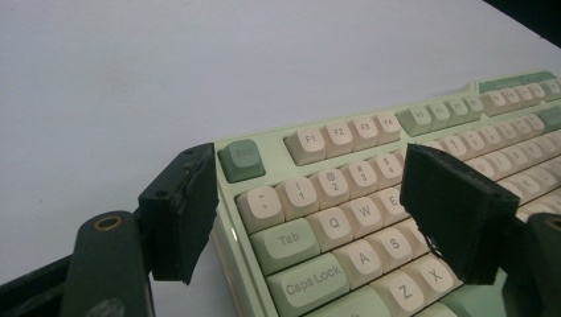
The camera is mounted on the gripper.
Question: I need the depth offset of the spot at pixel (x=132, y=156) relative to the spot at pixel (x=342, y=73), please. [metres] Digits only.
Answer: -0.101

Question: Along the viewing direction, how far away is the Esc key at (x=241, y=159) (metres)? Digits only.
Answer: 0.137

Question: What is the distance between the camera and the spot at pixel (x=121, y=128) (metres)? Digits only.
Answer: 0.182

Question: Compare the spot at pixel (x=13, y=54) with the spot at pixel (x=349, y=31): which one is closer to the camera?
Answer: spot at pixel (x=13, y=54)

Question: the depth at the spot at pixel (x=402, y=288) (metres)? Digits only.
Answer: 0.120

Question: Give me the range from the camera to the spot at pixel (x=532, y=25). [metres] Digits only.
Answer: 0.486

